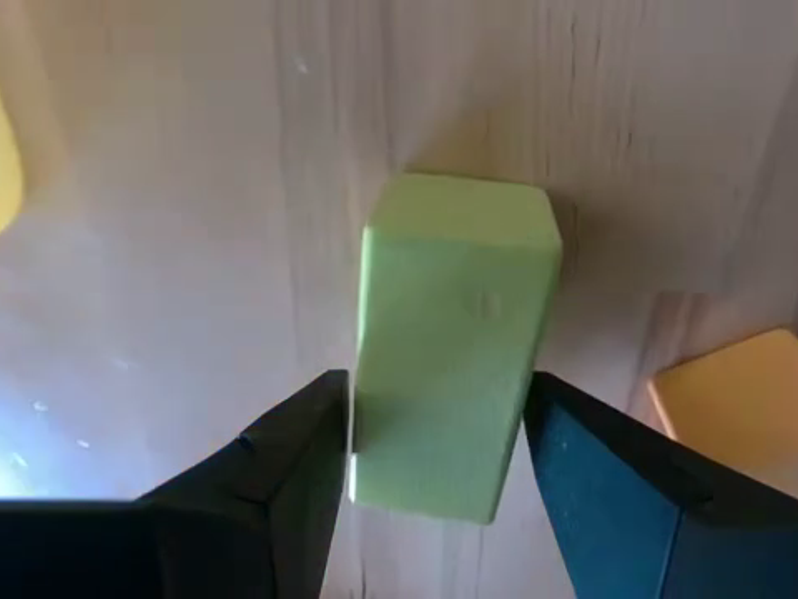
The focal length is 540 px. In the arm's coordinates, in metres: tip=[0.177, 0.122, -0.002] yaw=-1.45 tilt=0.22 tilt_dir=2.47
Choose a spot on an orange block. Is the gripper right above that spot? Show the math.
Orange block: at (753, 415)
Where the gripper would land: (447, 398)
Gap right in the image ≈ 0.055 m
Gap up in the image ≈ 0.005 m (measured in the arm's xy plane; from this camera angle, the point appears below the landing spot)
Image right, in the arm's axes = (cos(yaw), sin(yaw)) = (cos(-1.45), sin(-1.45)) = (0.121, -0.993)
Image up, in the arm's axes = (-sin(yaw), cos(yaw)) = (0.993, 0.121)
Move = gap right · image right + gap up · image up = 0.055 · (0.121, -0.993) + 0.005 · (0.993, 0.121) = (0.012, -0.054) m
Goal = tip + move = (0.177, 0.122) + (0.012, -0.054) = (0.189, 0.068) m
Length of the move = √(0.012² + (-0.054)²) = 0.055 m
Lined up (within 0.02 m)? 0.055 ≥ 0.02, so no
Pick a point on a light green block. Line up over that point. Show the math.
Light green block: at (454, 340)
Where the gripper would land: (447, 398)
Gap right in the image ≈ 0.002 m
Gap up in the image ≈ 0.024 m
Image right, in the arm's axes = (cos(yaw), sin(yaw)) = (cos(-1.45), sin(-1.45)) = (0.121, -0.993)
Image up, in the arm's axes = (-sin(yaw), cos(yaw)) = (0.993, 0.121)
Move = gap right · image right + gap up · image up = 0.002 · (0.121, -0.993) + 0.024 · (0.993, 0.121) = (0.024, 0.001) m
Goal = tip + move = (0.177, 0.122) + (0.024, 0.001) = (0.201, 0.123) m
Length of the move = √(0.024² + 0.001²) = 0.024 m
Lined up to begin with (within 0.02 m)? 0.024 ≥ 0.02, so no
